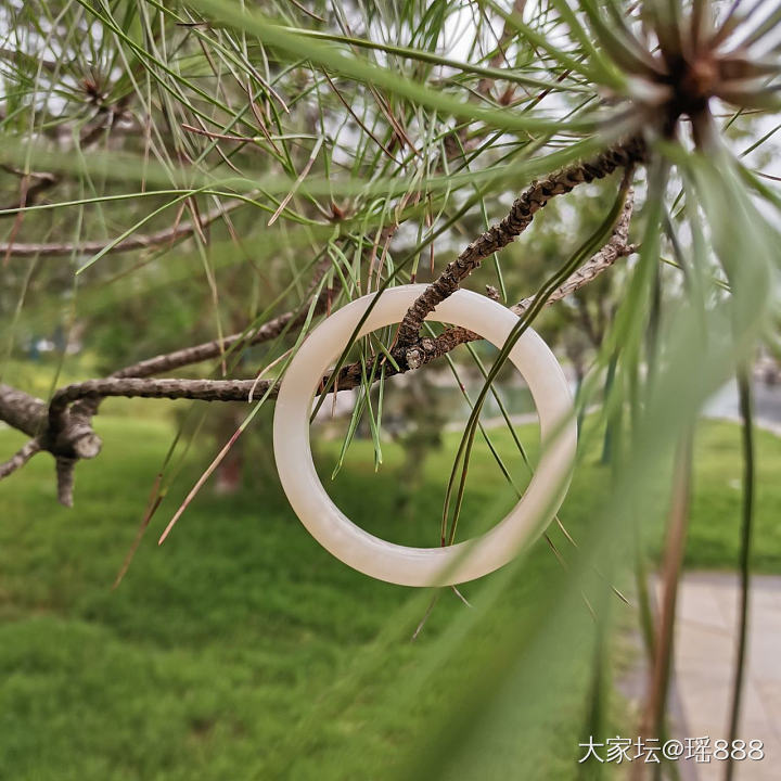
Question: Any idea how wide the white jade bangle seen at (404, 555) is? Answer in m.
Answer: 0.075

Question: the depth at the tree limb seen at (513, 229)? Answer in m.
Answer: 0.250

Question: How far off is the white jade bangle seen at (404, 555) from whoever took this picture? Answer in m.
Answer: 0.266

